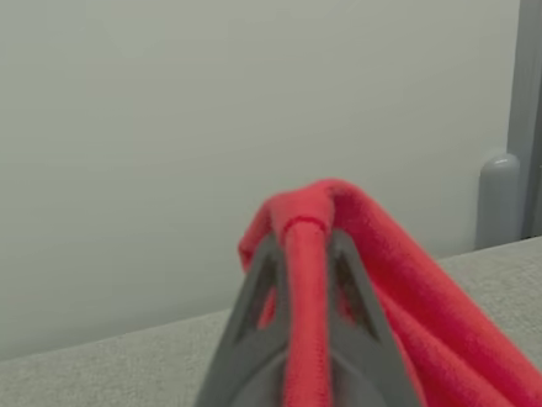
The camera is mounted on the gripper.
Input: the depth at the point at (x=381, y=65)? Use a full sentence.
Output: The point at (x=381, y=65) sits 0.484 metres from the camera.
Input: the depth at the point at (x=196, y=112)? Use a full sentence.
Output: The point at (x=196, y=112) sits 0.488 metres from the camera.
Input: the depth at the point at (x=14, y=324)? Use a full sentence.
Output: The point at (x=14, y=324) sits 0.588 metres from the camera.
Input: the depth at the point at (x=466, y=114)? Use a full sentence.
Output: The point at (x=466, y=114) sits 0.519 metres from the camera.
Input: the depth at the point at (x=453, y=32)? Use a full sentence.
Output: The point at (x=453, y=32) sits 0.476 metres from the camera.
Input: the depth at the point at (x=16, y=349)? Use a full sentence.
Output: The point at (x=16, y=349) sits 0.605 metres from the camera.
